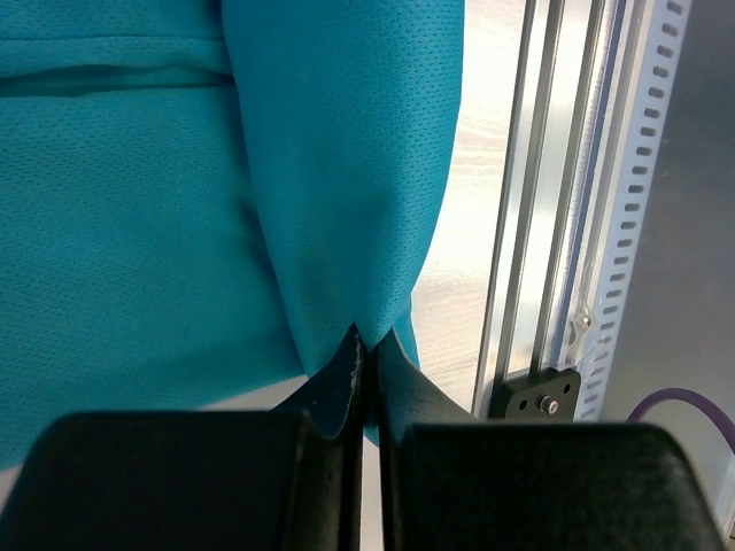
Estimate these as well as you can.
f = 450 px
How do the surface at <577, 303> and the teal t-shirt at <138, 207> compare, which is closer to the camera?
the teal t-shirt at <138, 207>

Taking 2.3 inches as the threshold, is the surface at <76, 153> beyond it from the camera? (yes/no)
yes

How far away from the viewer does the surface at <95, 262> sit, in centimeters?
around 12.5 centimeters

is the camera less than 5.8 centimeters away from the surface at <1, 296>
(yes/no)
no

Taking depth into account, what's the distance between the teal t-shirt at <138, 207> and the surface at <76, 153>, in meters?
around 0.020 meters

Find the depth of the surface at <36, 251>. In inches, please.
around 4.6 inches

